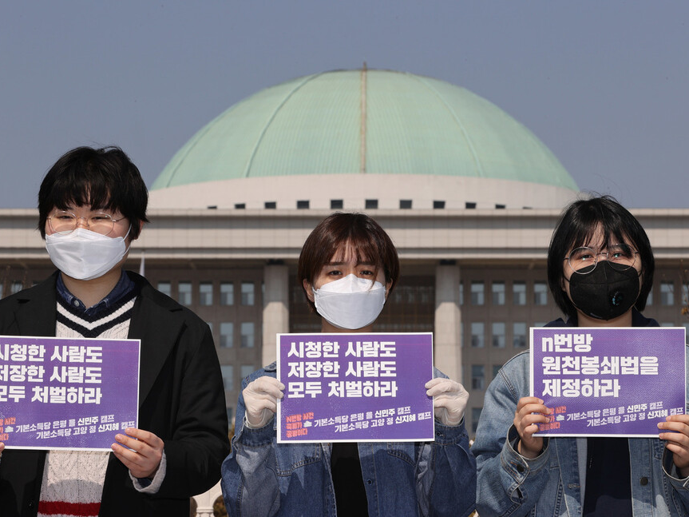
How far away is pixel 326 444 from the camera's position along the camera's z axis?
5.97m

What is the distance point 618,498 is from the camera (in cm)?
566

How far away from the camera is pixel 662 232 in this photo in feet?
176

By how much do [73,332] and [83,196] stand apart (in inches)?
30.6

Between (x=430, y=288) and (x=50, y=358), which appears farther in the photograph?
(x=430, y=288)

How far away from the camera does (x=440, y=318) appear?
2163 inches

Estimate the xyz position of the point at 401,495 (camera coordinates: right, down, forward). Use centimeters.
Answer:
(31, 127, 574)

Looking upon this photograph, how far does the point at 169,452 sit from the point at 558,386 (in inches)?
83.4

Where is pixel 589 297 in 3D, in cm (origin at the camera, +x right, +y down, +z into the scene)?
(136, 22, 594)

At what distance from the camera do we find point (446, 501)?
5.86 meters

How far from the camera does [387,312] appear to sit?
2375 inches

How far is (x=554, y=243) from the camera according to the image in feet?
20.5

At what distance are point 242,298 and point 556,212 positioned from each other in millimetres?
19307

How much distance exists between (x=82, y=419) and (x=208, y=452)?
2.32ft

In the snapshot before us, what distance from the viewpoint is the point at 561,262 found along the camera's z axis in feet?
20.3

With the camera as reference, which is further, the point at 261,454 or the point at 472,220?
the point at 472,220

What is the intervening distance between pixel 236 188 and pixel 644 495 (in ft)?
199

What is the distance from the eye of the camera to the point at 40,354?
19.1 ft

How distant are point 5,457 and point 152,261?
50.5m

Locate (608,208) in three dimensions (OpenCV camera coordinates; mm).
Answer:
(1509, -283, 6128)
